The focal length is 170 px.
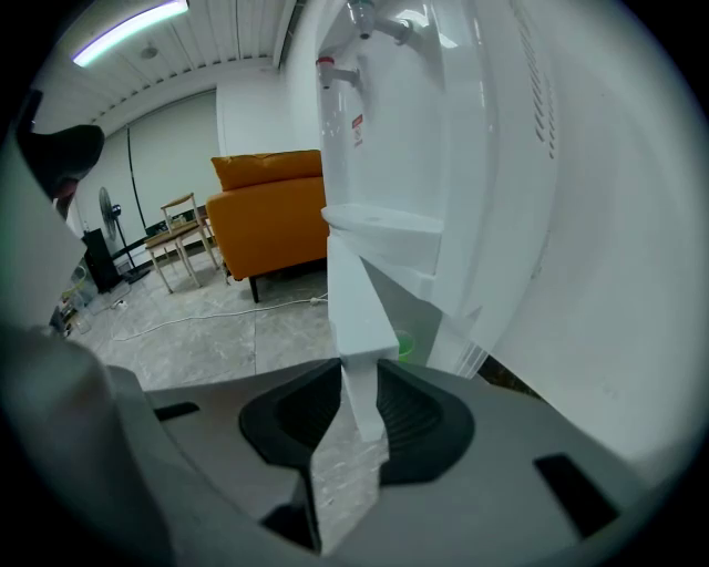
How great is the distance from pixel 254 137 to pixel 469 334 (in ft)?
10.547

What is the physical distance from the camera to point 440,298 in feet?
0.378

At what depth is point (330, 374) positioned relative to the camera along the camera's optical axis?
9.3cm

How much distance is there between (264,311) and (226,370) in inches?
12.76

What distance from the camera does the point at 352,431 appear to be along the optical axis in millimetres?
325

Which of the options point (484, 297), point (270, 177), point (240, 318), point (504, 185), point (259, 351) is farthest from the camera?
point (240, 318)

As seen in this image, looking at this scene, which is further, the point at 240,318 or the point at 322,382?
the point at 240,318

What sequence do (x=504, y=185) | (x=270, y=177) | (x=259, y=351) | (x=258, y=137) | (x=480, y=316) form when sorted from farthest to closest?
1. (x=258, y=137)
2. (x=270, y=177)
3. (x=259, y=351)
4. (x=480, y=316)
5. (x=504, y=185)

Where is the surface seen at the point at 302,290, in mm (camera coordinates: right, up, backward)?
(-302, -63, -885)

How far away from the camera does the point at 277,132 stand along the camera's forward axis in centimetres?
189.6

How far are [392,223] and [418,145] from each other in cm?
7.6

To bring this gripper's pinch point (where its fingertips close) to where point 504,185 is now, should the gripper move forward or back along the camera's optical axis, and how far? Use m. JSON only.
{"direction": "back", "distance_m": 0.042}

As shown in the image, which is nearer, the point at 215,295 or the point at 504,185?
the point at 504,185

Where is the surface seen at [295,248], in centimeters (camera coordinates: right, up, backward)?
(-31.0, 15.0, -78.6)

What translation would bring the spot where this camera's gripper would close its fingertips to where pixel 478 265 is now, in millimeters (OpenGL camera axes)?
(75, 61, 23)

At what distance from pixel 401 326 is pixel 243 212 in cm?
73.5

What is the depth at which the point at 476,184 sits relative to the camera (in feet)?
0.222

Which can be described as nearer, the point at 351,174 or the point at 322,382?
the point at 322,382

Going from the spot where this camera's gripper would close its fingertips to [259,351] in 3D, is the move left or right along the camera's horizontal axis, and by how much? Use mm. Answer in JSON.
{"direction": "left", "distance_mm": 360}

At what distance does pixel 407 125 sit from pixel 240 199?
0.717 meters

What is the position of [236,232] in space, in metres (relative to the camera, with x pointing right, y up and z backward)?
(-0.525, 0.203, -0.615)

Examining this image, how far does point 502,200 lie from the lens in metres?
0.070

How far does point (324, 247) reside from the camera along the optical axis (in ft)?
2.809

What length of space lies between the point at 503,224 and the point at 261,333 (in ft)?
2.534

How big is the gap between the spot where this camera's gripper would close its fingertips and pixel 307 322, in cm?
62.1

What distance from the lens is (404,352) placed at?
0.375 metres

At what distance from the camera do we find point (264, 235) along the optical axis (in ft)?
2.243
